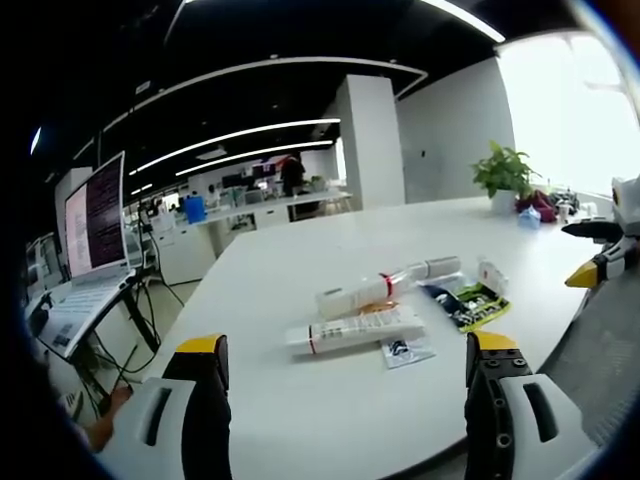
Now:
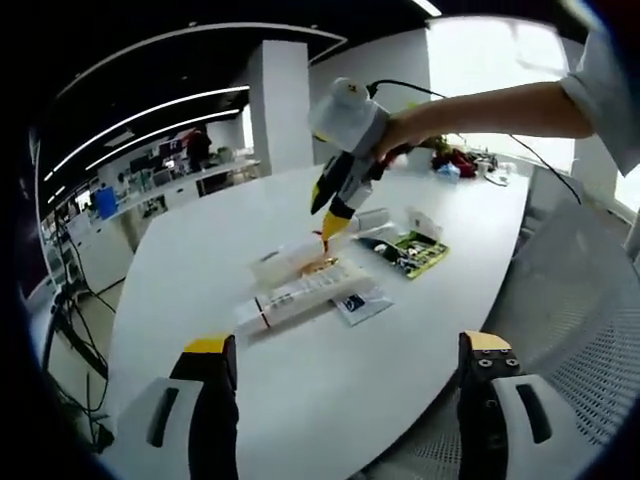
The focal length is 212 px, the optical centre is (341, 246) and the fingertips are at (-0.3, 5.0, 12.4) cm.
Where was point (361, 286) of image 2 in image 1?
[410, 333]
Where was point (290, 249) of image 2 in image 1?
[354, 288]
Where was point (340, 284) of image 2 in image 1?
[390, 328]
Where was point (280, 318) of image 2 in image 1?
[326, 347]
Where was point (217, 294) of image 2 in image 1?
[279, 315]
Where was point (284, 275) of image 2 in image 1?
[343, 311]
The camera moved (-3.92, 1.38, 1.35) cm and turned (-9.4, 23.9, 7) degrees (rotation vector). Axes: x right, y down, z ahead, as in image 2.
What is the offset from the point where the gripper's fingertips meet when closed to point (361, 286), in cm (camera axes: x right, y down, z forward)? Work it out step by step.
Same point in image 1: (410, 333)
Lens distortion: too large to triangulate
Depth ≈ 28.4 cm
Right of the camera = (x - centre x) × depth / focal length = (361 - 341) × 28.4 / 212 = 2.7 cm
Down from the camera = (y - centre y) × depth / focal length = (286 - 246) × 28.4 / 212 = 5.4 cm
Offset = (right, down, depth) - fingertips = (2.7, 5.4, 28.4) - (-0.3, 5.0, 12.4) = (3.0, 0.4, 16.0) cm
If I closed now, would that point be between the fingertips? no
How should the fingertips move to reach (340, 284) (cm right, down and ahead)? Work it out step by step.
Same point in image 1: (390, 328)
Lens distortion: too large to triangulate
Depth ≈ 26.7 cm
Right of the camera = (x - centre x) × depth / focal length = (340 - 341) × 26.7 / 212 = -0.1 cm
Down from the camera = (y - centre y) × depth / focal length = (284 - 246) × 26.7 / 212 = 4.8 cm
Offset = (right, down, depth) - fingertips = (-0.1, 4.8, 26.7) - (-0.3, 5.0, 12.4) = (0.2, -0.2, 14.3) cm
If I closed now, would that point be between the fingertips? no
